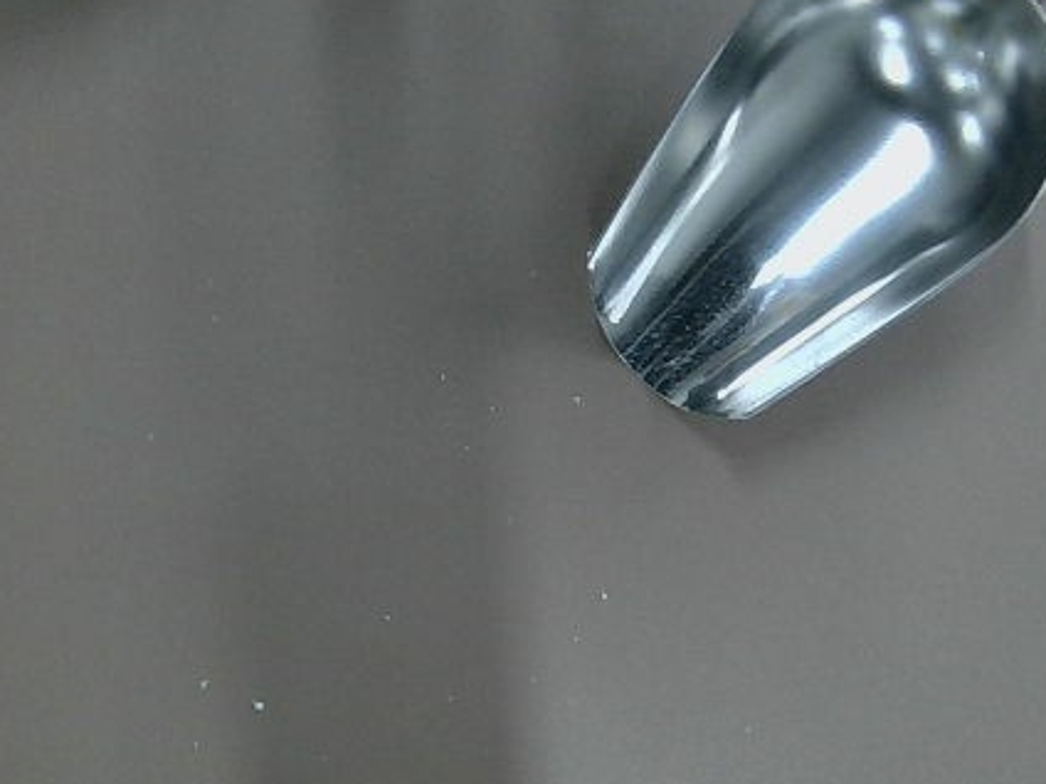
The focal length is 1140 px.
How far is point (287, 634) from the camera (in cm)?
36.9
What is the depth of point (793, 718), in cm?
35.6
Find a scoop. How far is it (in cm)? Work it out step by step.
Location: (872, 129)
Edge pixels: (742, 22), (1009, 229)
Span in pixels = √((1009 − 742)² + (229 − 22)²) = 338 px
Physical span ≈ 9.6 cm
Distance from the camera = focal length × physical span / span in pixels = 1140 × 9.6 / 338 = 32.4 cm
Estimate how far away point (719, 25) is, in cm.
35.8
